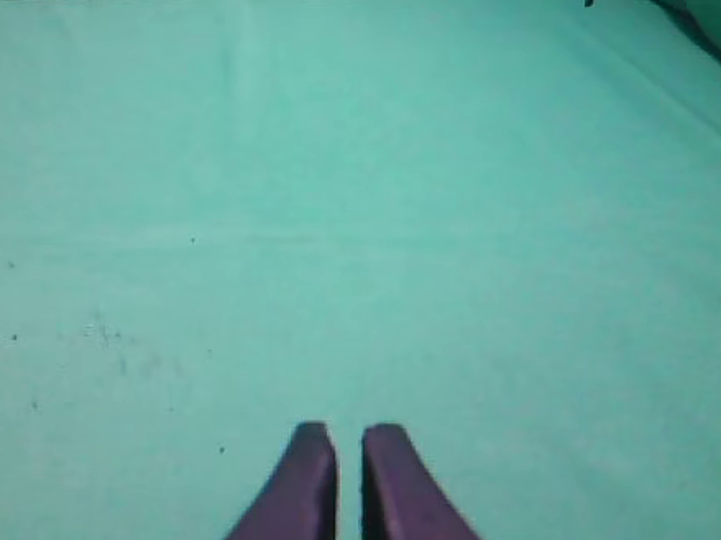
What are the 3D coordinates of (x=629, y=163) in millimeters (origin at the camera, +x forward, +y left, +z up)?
(435, -145, 58)

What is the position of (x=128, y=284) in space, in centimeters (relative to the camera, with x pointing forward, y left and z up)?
(37.3, 10.7, -0.7)

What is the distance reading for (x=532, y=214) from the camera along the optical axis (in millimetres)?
404

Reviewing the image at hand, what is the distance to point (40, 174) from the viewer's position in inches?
17.69

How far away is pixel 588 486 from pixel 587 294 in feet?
0.329

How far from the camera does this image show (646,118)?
18.55 inches

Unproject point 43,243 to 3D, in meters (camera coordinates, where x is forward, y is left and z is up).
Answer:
(0.399, 0.157, 0.013)

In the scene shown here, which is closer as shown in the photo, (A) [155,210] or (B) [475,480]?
(B) [475,480]

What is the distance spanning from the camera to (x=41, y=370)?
0.333 metres

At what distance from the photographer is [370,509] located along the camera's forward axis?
0.099 meters

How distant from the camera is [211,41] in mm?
581

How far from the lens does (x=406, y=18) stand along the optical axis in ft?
1.961

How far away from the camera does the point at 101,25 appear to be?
0.614 m

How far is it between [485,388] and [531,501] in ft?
0.170

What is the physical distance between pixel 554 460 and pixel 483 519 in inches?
1.41

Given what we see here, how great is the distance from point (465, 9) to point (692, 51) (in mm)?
167

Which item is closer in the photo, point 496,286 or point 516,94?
point 496,286

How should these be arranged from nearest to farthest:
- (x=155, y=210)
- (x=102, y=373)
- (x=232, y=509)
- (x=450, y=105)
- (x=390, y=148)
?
(x=232, y=509)
(x=102, y=373)
(x=155, y=210)
(x=390, y=148)
(x=450, y=105)

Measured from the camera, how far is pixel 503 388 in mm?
317

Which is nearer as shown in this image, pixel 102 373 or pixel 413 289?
pixel 102 373

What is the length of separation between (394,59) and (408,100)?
2.35 inches

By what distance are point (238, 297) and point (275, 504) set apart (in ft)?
0.910

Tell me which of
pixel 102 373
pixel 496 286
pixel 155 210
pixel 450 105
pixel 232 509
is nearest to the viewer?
pixel 232 509
